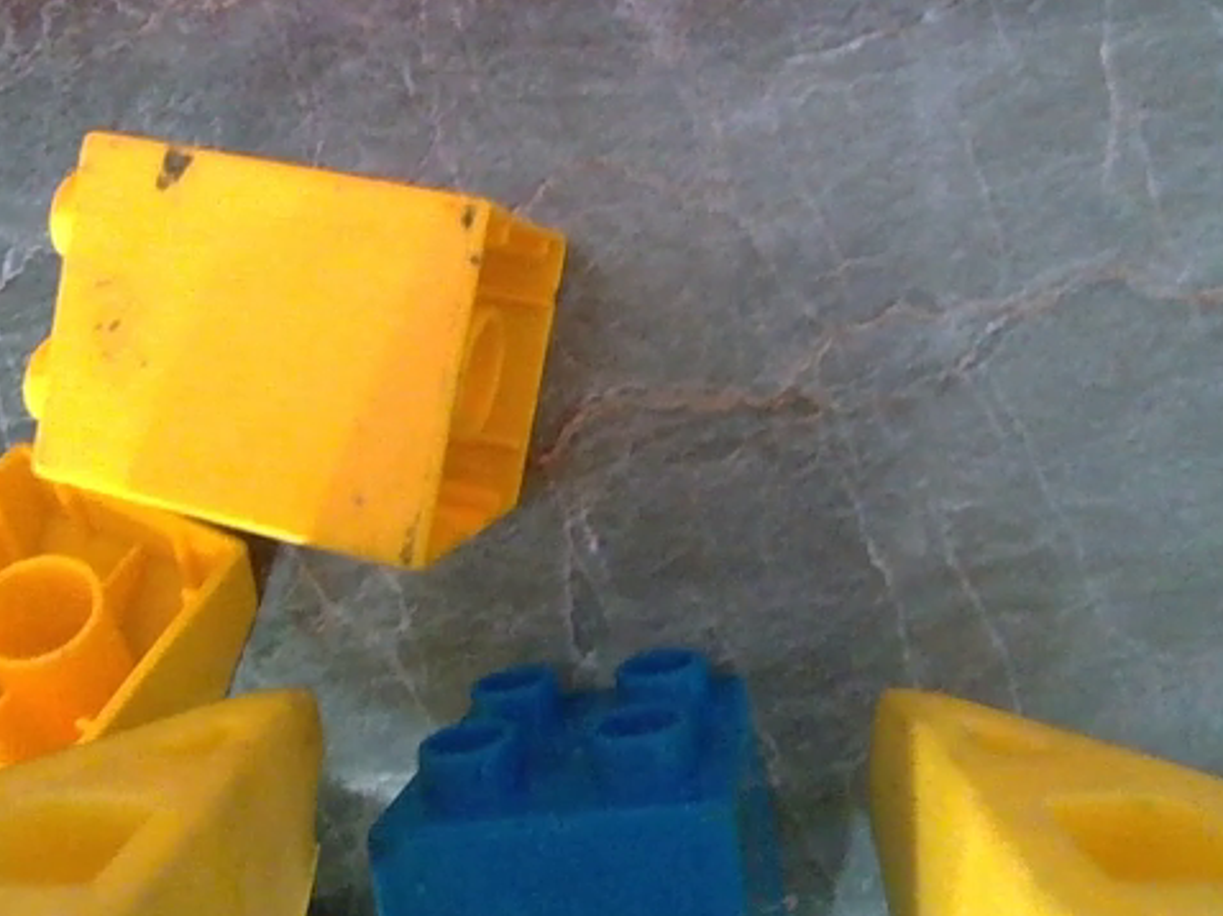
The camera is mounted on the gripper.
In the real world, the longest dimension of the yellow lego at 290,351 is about 1.9 inches.
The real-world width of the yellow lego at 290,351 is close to 1.2 inches.
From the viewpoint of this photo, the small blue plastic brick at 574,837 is 3.1 inches away.
